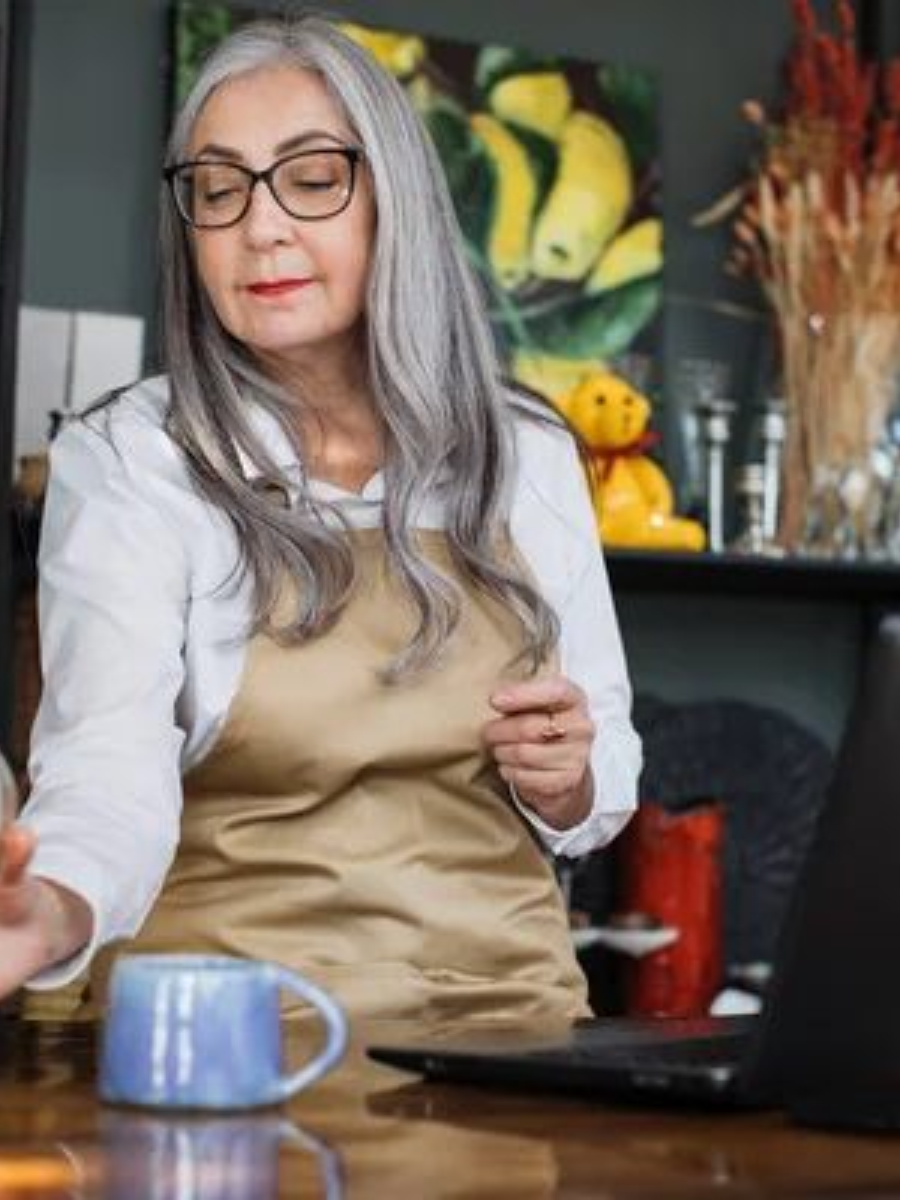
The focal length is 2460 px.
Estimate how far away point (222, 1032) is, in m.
1.13
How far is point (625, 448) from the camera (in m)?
3.59
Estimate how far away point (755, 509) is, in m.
3.76
